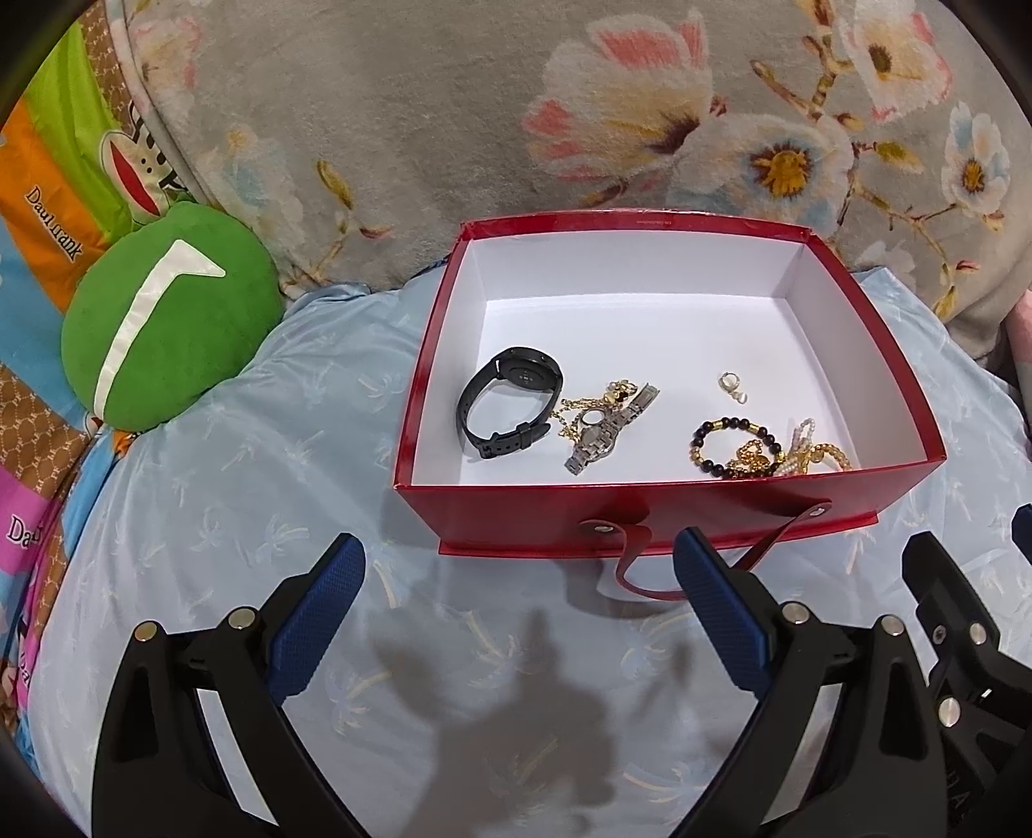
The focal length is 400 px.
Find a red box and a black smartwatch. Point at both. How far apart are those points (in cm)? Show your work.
Red box: at (671, 301), depth ≈ 34.5 cm
Black smartwatch: at (524, 368), depth ≈ 28.2 cm
Gap across the image ≈ 16.0 cm
Depth gap = 34.5 − 28.2 = 6.3 cm
Straight-line distance = √(gap across the image² + depth gap²) = √(16.0² + 6.3²) = 17.2 cm
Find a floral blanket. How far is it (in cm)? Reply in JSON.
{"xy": [353, 132], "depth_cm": 30.0}
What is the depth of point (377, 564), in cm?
23.7
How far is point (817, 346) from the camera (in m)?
0.284
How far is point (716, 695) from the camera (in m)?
0.157
